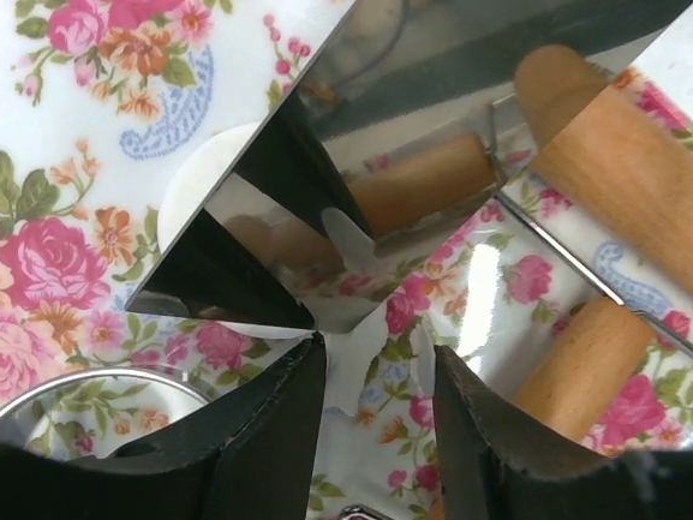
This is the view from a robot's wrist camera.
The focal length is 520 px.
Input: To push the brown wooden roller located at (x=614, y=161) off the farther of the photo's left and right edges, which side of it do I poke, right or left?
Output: right
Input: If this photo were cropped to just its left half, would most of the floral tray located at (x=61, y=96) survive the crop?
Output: yes
